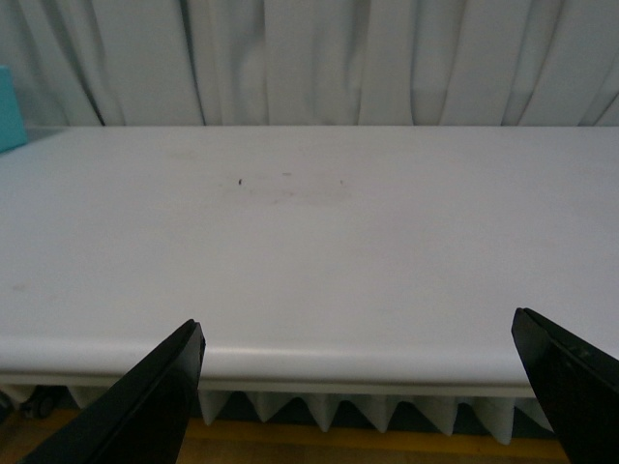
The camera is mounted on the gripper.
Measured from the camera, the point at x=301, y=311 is 31 cm away.
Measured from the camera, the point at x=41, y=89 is 65 cm away.
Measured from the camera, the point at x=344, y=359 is 27 cm away.
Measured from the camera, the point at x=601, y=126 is 67 cm away.
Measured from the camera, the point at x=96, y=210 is 47 cm away.
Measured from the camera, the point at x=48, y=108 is 67 cm away.
